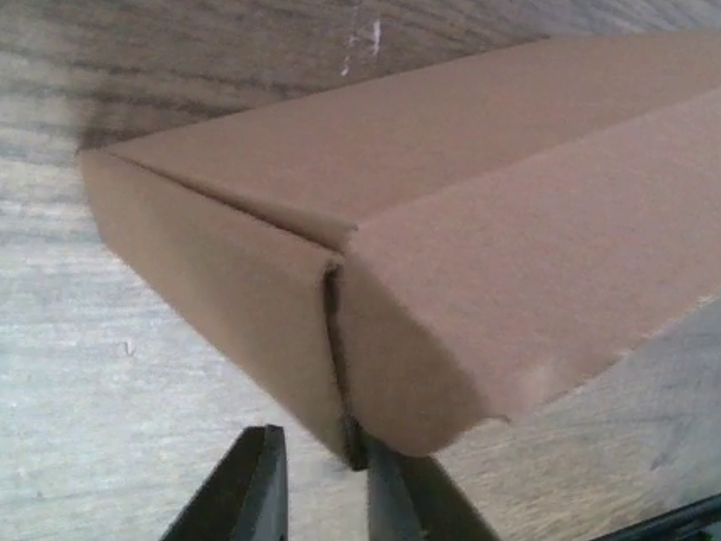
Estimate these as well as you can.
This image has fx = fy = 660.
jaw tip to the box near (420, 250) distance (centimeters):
3.4
